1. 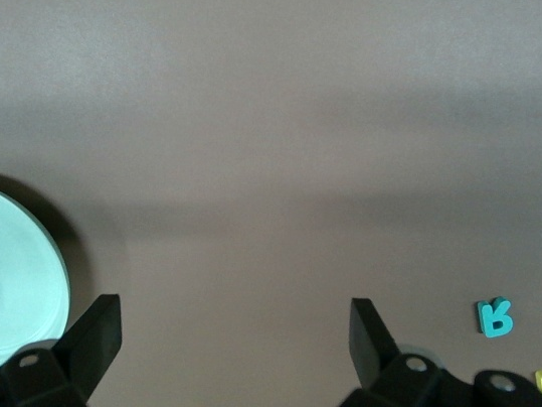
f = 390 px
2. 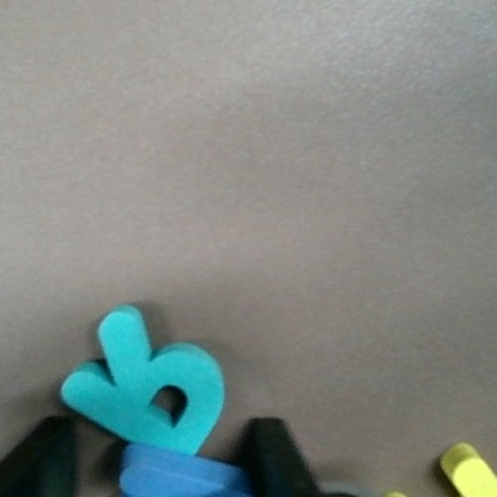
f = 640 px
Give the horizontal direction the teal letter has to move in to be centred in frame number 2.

right

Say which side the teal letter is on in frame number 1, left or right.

right

